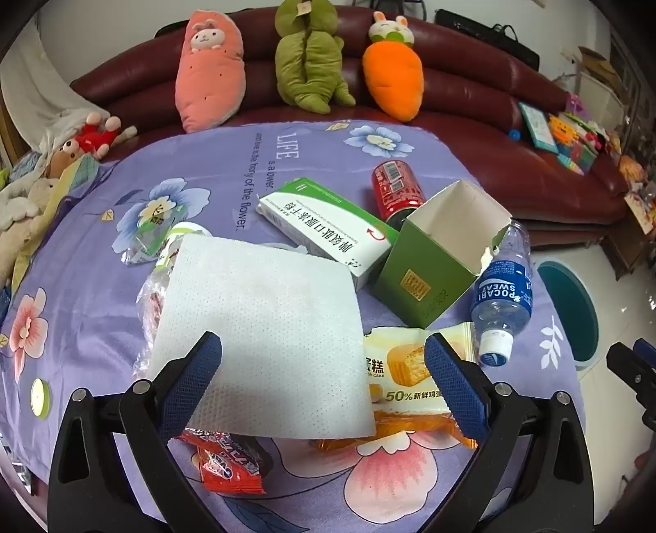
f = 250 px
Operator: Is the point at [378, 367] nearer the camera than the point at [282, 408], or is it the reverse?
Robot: the point at [282, 408]
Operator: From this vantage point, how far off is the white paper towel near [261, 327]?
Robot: 0.146 m
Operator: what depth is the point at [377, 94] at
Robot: 0.721 m
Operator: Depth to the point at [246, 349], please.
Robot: 0.134 m
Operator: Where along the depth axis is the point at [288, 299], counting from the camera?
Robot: 0.165 m
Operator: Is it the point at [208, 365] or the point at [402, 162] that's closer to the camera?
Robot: the point at [208, 365]
